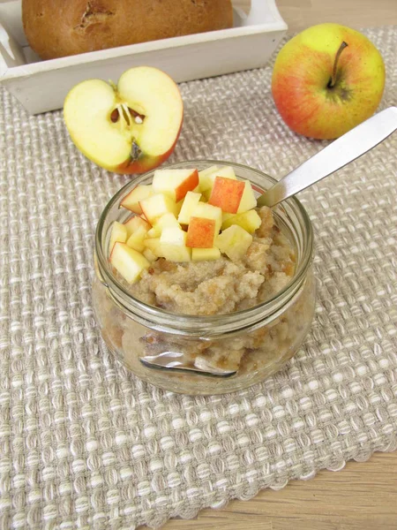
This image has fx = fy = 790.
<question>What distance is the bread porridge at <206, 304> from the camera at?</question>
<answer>From the lens, the bread porridge at <206, 304> is about 365 mm away.</answer>
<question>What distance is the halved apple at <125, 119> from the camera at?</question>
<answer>From the lens, the halved apple at <125, 119> is about 506 mm away.</answer>
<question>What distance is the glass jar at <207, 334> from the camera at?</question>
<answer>From the lens, the glass jar at <207, 334> is about 360 mm away.</answer>
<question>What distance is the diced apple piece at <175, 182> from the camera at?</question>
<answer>From the lens, the diced apple piece at <175, 182> is about 403 mm away.</answer>
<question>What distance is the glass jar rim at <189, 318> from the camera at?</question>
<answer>From the lens, the glass jar rim at <189, 318> is about 352 mm away.</answer>
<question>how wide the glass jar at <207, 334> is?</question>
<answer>The glass jar at <207, 334> has a width of 112 mm.</answer>
